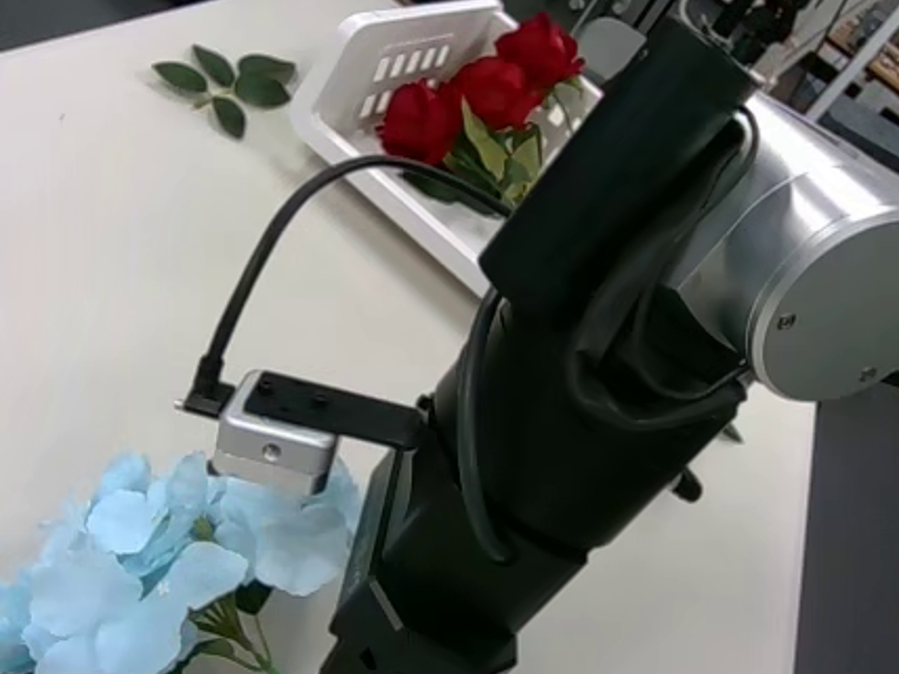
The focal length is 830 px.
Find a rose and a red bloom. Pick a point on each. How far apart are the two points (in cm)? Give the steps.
Rose: at (498, 95), depth ~ 73.4 cm
Red bloom: at (540, 49), depth ~ 74.9 cm
Offset in the image plane ~ 6.0 cm
Depth offset = 74.9 - 73.4 = 1.5 cm
Straight-line distance = sqrt(offset in the image plane**2 + depth offset**2) = sqrt(6.0**2 + 1.5**2) = 6.2 cm
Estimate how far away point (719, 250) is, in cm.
23.4
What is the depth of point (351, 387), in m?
0.552
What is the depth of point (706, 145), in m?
0.234
